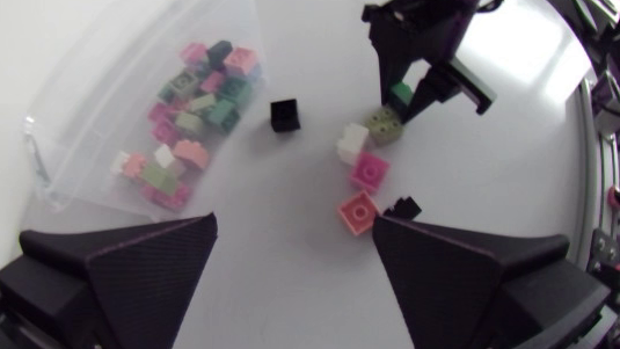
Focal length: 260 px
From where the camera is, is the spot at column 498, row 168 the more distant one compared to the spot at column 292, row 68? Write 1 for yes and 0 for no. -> 0
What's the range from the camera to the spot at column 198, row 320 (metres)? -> 0.238
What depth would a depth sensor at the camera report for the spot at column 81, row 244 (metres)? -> 0.042
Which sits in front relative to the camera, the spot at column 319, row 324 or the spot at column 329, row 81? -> spot at column 319, row 324
